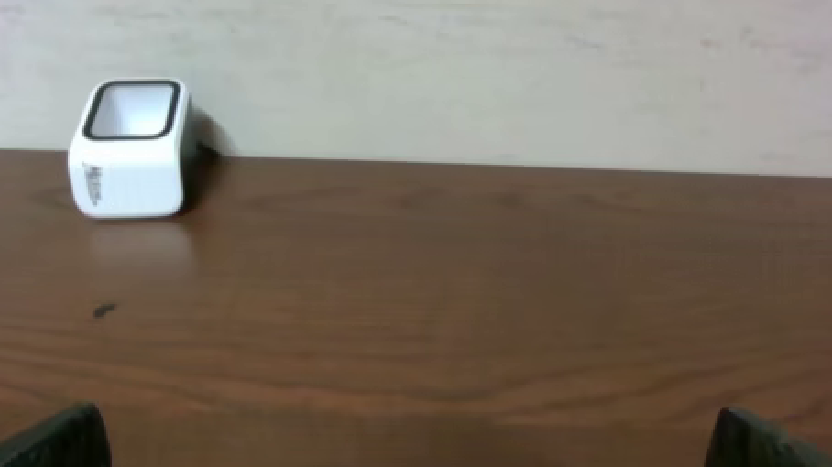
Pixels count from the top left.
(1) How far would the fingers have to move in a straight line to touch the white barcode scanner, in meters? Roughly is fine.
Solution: 0.45m
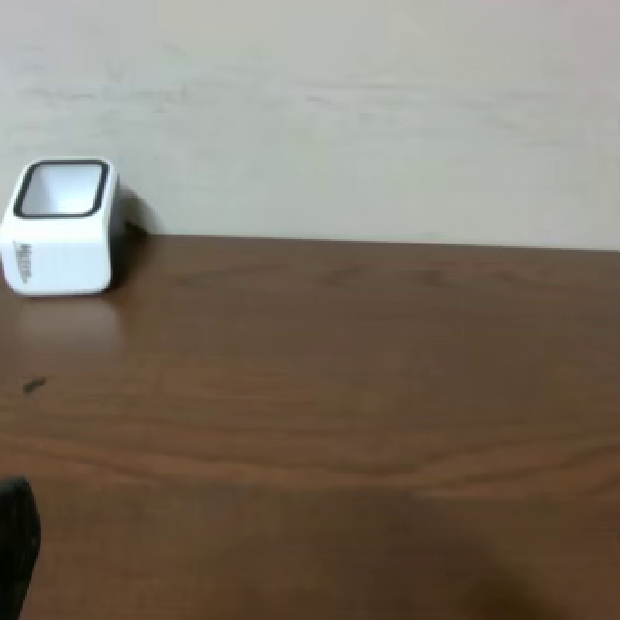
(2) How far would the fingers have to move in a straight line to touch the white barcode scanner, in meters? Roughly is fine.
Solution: 0.45m
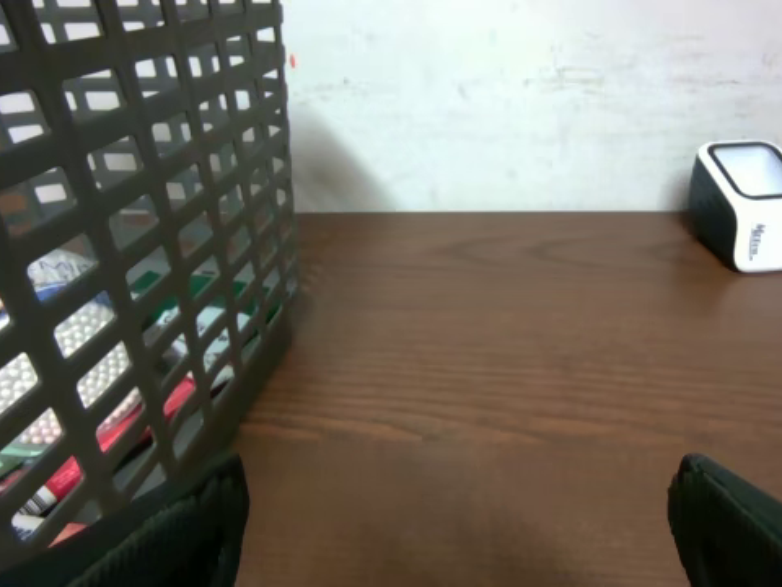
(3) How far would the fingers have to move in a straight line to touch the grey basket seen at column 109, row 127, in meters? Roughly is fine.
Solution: 0.17m
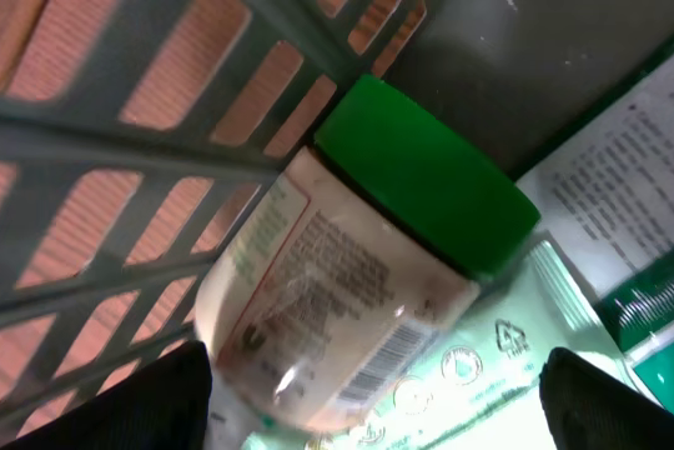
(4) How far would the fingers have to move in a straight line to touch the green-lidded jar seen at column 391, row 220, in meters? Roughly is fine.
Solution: 0.04m
